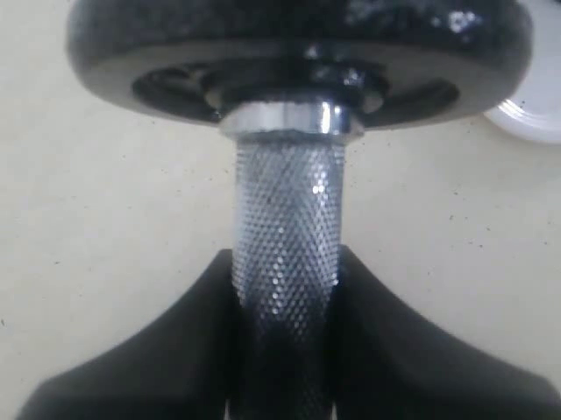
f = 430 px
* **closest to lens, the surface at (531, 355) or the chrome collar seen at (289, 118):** The chrome collar seen at (289, 118).
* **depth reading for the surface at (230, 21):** 6 centimeters.
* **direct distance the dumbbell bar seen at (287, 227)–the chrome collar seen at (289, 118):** 2 centimeters.
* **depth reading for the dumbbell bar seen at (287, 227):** 9 centimeters.
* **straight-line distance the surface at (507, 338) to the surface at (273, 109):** 12 centimeters.
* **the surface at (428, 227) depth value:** 16 centimeters.
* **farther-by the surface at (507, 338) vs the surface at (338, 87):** 6 centimeters.
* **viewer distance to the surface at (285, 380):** 9 centimeters.
